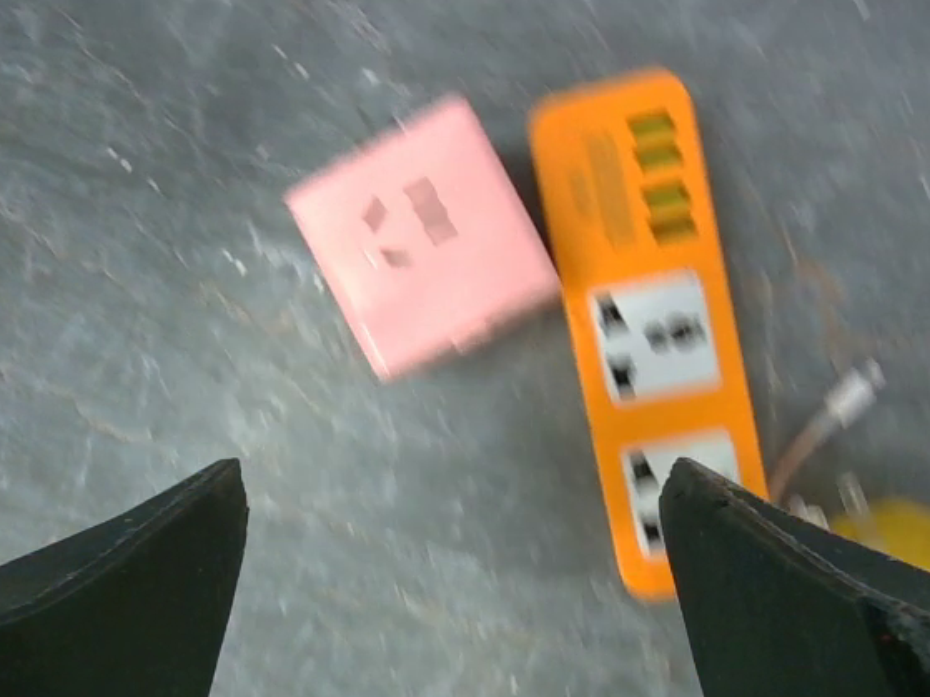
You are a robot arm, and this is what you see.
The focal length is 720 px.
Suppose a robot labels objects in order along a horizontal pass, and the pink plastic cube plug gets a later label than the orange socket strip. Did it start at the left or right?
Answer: Right.
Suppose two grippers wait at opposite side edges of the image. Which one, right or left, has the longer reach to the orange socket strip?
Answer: Left.
